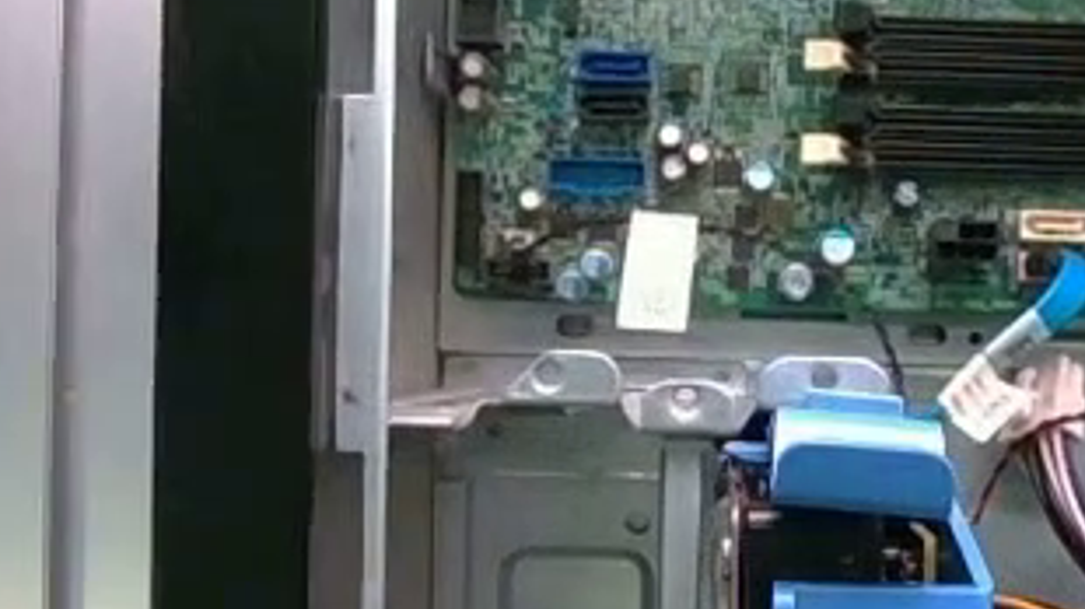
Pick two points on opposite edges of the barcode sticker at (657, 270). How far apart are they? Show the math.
Actual span ≈ 2.3 cm
Edge pixels: (651, 330), (664, 215)
Apparent span = √((664 − 651)² + (330 − 215)²) = 116 px
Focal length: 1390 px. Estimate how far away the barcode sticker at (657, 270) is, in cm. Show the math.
Distance from the camera = focal length × actual span ÷ apparent span = 1390 × 2.3 ÷ 116 = 27.6 cm
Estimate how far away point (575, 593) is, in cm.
33.6
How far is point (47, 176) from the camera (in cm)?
33.9
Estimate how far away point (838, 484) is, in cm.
12.9
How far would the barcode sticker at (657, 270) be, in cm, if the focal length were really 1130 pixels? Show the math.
Distance from the camera = focal length × actual span ÷ apparent span = 1130 × 2.3 ÷ 116 = 22.4 cm
